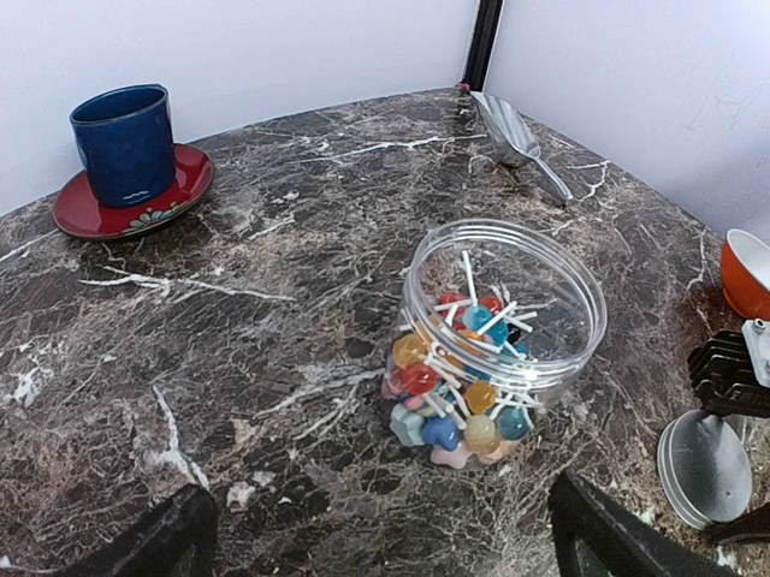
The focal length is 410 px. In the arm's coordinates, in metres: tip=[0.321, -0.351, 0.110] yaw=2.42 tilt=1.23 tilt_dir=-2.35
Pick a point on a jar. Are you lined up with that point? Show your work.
Jar: at (501, 321)
Going straight down, the gripper lands at: (355, 565)
Offset right in the image ≈ 0.069 m
Offset up in the image ≈ 0.108 m
Image right, in the arm's axes = (cos(yaw), sin(yaw)) = (cos(2.42), sin(2.42)) = (-0.751, 0.661)
Image up, in the arm's axes = (-sin(yaw), cos(yaw)) = (-0.661, -0.751)
Move = offset right · image right + offset up · image up = 0.069 · (-0.751, 0.661) + 0.108 · (-0.661, -0.751) = (-0.123, -0.035) m
Goal = tip + move = (0.321, -0.351) + (-0.123, -0.035) = (0.198, -0.386) m
Distance to move = √((-0.123)² + (-0.035)²) = 0.128 m
Lined up (within 0.02 m)? 0.128 ≥ 0.02, so no
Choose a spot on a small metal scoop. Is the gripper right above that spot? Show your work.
Small metal scoop: at (514, 143)
Going straight down, the gripper lands at: (355, 565)
Offset right in the image ≈ 0.160 m
Offset up in the image ≈ 0.380 m
Image right, in the arm's axes = (cos(yaw), sin(yaw)) = (cos(2.42), sin(2.42)) = (-0.751, 0.661)
Image up, in the arm's axes = (-sin(yaw), cos(yaw)) = (-0.661, -0.751)
Move = offset right · image right + offset up · image up = 0.160 · (-0.751, 0.661) + 0.380 · (-0.661, -0.751) = (-0.371, -0.180) m
Goal = tip + move = (0.321, -0.351) + (-0.371, -0.180) = (-0.050, -0.531) m
Distance to move = √((-0.371)² + (-0.180)²) = 0.412 m
Lined up (within 0.02 m)? 0.412 ≥ 0.02, so no
